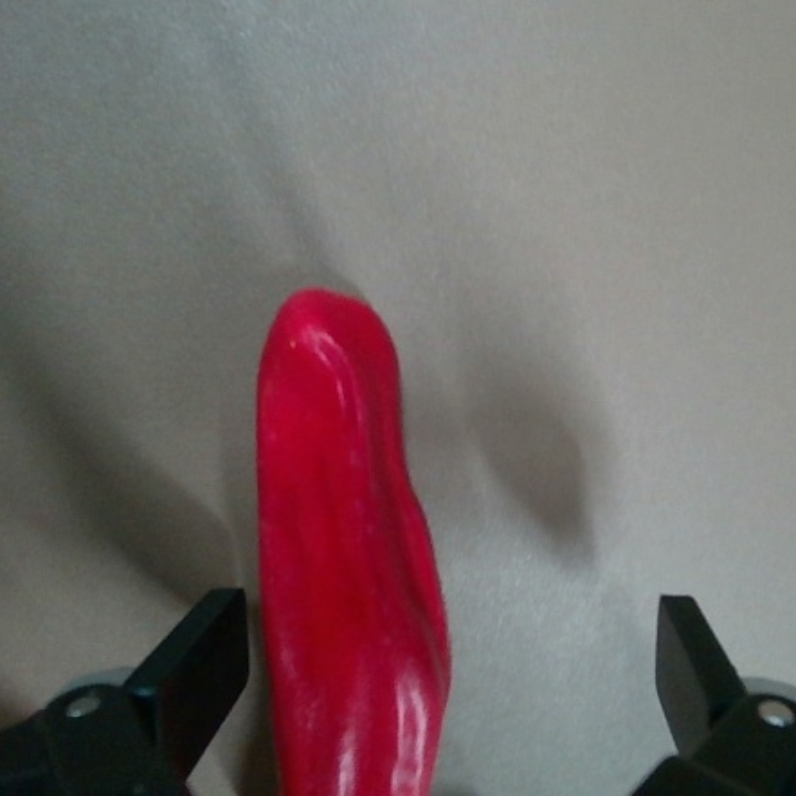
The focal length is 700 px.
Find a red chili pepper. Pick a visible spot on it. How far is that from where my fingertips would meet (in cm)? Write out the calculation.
Where the fingertips would meet: at (453, 635), depth ~ 16.4 cm
Red chili pepper: at (350, 580), depth ~ 13.0 cm
Forward = object depth - fingertip depth = 13.0 - 16.4 = -3.4 cm
Right of the fingertips ~ -1.7 cm
Down from the fingertips ~ -2.3 cm
Straight-line distance = sqrt(forward**2 + right**2 + down**2) = sqrt((-3.4)**2 + (-1.7)**2 + (-2.3)**2) = 4.4 cm
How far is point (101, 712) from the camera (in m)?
0.103
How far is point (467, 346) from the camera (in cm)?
15.6
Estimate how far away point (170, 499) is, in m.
0.146
